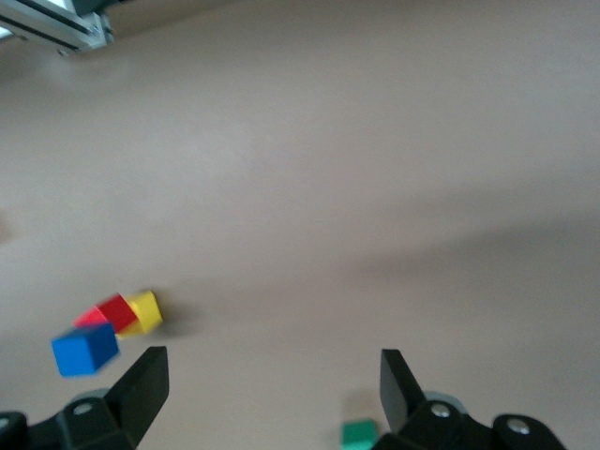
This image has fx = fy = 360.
Give me the depth of the blue block at (85, 350).
about 44.3 cm
What distance is pixel (291, 292) from the camera at?
about 54.1 cm
distance camera pixel (135, 295)
about 57.0 cm
